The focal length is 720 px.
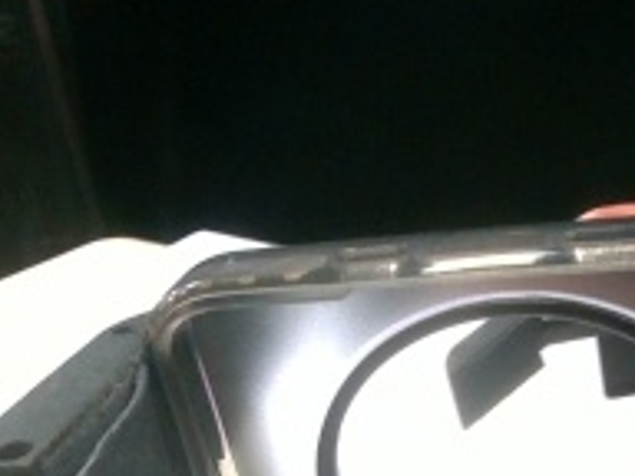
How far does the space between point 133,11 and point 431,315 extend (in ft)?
5.271

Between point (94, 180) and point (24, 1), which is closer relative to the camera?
point (24, 1)

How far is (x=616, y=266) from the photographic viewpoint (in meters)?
0.071

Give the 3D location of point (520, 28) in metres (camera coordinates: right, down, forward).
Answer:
(0.334, -0.344, 1.162)

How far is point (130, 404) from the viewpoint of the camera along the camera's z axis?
78 mm

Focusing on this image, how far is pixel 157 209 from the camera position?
169.7cm

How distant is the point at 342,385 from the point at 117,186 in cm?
162.0

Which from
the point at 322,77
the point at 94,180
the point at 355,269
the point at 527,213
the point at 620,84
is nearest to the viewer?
the point at 355,269

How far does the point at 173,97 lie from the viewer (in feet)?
5.196

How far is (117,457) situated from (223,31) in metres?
1.461

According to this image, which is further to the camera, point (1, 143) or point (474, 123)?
point (1, 143)

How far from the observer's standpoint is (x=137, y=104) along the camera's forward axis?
1617 millimetres

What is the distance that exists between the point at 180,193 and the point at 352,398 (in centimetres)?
160.7

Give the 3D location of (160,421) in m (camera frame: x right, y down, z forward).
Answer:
(-0.017, 0.021, 0.083)

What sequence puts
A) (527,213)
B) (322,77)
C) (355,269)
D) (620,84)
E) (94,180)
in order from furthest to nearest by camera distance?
(94,180)
(322,77)
(527,213)
(620,84)
(355,269)

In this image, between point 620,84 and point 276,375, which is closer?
point 276,375

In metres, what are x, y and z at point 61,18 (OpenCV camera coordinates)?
(-0.471, -0.409, 1.469)

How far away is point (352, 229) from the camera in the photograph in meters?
1.452

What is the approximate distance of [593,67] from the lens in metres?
1.117

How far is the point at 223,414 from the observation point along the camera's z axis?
80 mm

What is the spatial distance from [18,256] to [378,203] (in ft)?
2.392

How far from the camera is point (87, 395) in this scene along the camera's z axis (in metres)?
0.076

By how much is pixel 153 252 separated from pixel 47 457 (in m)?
0.564
